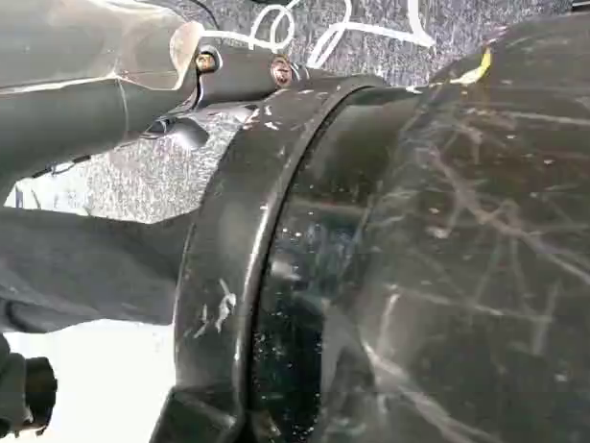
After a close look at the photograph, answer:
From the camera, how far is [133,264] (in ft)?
2.319

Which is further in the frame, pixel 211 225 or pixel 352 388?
pixel 211 225

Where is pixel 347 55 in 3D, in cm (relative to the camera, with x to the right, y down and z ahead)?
(9.1, -29.1, 73.2)

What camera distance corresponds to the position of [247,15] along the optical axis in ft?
2.718

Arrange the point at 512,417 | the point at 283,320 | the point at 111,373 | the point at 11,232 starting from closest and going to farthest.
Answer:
1. the point at 512,417
2. the point at 283,320
3. the point at 11,232
4. the point at 111,373

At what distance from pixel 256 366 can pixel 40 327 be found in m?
0.864

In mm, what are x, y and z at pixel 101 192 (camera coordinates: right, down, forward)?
(-553, -82, 1126)

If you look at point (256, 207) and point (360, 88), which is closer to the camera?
point (256, 207)

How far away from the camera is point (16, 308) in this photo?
2.379ft

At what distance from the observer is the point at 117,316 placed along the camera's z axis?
736mm

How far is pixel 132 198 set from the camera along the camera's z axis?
41.52 inches

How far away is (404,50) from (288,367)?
0.706 meters

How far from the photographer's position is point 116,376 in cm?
113.7

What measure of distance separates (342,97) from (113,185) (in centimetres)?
113.3

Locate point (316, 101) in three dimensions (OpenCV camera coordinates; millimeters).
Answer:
(4, -25, 87)

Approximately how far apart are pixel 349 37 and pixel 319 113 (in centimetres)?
71.5

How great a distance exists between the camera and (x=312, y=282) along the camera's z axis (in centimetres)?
7.0

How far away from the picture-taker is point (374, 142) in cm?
7.8

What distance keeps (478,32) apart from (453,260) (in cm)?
69.9

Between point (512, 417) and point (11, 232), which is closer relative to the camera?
point (512, 417)

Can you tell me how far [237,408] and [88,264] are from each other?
27.66 inches

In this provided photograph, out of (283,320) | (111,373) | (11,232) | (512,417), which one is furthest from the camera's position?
(111,373)

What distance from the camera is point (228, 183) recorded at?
7.9 centimetres
